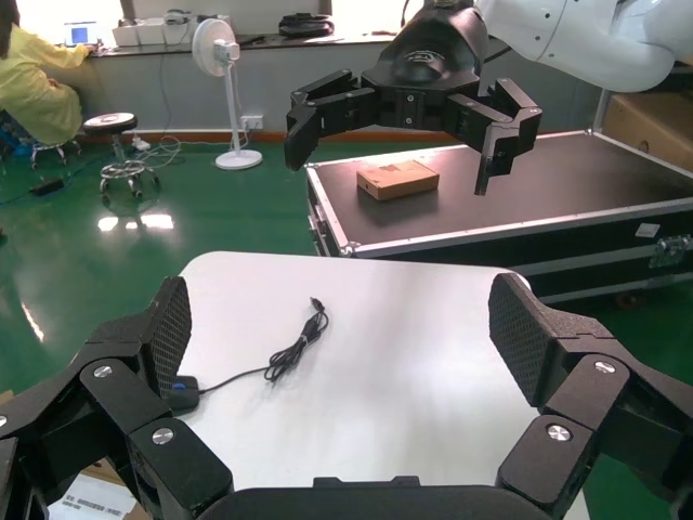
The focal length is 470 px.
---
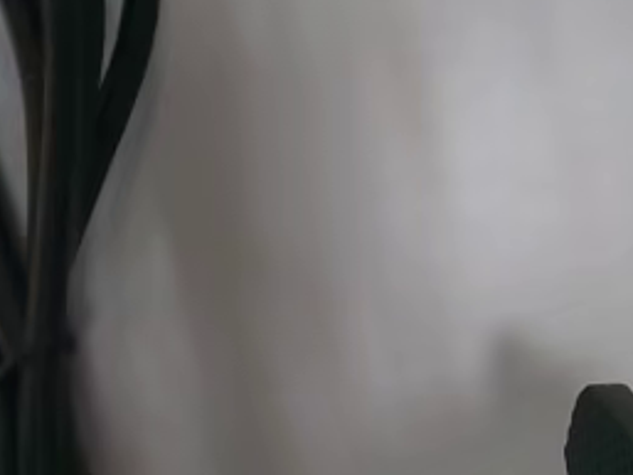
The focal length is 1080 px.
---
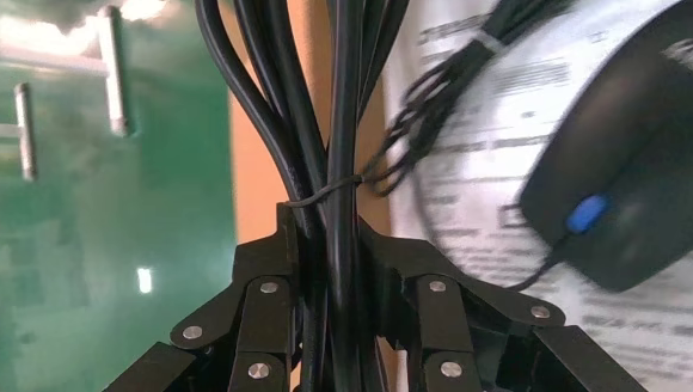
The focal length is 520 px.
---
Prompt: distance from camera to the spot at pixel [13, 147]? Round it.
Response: 2.4 metres

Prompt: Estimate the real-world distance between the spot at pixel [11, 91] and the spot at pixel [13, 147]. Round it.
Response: 0.3 metres

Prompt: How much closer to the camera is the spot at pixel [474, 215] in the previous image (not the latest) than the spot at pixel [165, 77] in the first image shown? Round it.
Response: 3.2 metres

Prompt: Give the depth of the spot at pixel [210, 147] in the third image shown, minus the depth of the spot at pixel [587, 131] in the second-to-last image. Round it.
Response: 1.1 metres

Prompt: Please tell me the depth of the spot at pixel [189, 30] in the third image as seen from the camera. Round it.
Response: 1.7 metres

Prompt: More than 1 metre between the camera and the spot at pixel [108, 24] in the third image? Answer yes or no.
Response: Yes

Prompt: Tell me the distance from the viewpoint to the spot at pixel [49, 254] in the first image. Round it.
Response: 2.4 metres

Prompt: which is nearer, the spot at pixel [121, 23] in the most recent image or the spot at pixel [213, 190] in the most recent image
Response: The spot at pixel [213, 190] in the most recent image

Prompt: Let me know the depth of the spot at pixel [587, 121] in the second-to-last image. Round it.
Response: 0.5 metres

